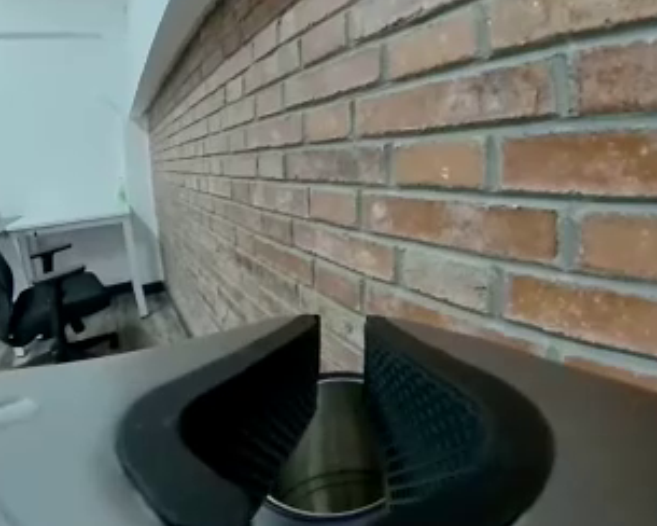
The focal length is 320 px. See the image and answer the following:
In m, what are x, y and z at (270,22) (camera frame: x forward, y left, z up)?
(0.462, 0.111, 0.411)

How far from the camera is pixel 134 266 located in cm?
205.2

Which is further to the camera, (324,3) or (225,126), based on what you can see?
(225,126)

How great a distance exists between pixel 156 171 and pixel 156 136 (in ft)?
0.784

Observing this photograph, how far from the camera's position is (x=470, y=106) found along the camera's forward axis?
238 millimetres

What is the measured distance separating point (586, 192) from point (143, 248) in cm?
266.7

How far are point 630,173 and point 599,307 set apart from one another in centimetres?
10.1

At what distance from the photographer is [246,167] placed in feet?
2.167

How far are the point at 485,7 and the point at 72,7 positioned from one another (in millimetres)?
3034

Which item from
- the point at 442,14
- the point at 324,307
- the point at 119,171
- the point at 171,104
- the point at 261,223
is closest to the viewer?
the point at 442,14

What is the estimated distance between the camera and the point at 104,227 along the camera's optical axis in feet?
6.834

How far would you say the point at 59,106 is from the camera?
1.803 meters

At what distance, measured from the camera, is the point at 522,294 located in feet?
0.839

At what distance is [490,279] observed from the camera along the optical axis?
277 mm

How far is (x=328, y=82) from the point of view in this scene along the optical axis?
1.241 ft

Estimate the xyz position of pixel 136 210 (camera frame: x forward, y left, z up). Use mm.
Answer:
(2252, 1437, 328)

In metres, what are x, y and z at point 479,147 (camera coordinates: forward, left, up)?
(0.246, -0.129, 0.093)

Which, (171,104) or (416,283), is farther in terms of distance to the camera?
(171,104)

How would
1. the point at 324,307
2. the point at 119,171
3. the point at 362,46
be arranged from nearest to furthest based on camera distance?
the point at 362,46
the point at 324,307
the point at 119,171

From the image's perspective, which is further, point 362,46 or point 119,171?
point 119,171

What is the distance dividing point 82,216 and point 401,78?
230.6cm

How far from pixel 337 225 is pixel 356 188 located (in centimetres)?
7.0

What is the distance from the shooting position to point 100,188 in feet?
6.868
